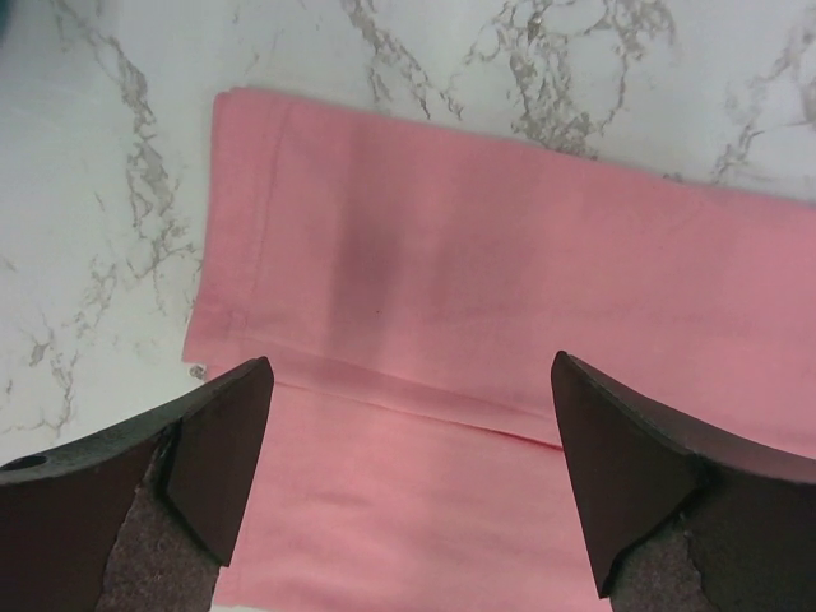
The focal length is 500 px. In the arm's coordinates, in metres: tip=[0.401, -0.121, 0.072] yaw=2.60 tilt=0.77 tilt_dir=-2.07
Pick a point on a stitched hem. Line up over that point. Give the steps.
Stitched hem: at (242, 230)
Going straight down, the gripper lands at: (416, 336)
Error right in the image ≈ -0.071 m
Error up in the image ≈ 0.044 m
Image right, in the arm's axes = (cos(yaw), sin(yaw)) = (cos(2.60), sin(2.60)) = (-0.857, 0.516)
Image up, in the arm's axes = (-sin(yaw), cos(yaw)) = (-0.516, -0.857)
Move = error right × image right + error up × image up = -0.071 × (-0.857, 0.516) + 0.044 × (-0.516, -0.857) = (0.038, -0.074) m
Goal = tip + move = (0.401, -0.121) + (0.038, -0.074) = (0.439, -0.195) m
Length of the move = √(0.038² + (-0.074)²) = 0.083 m
Lined up already (within 0.02 m)? 0.083 ≥ 0.02, so no
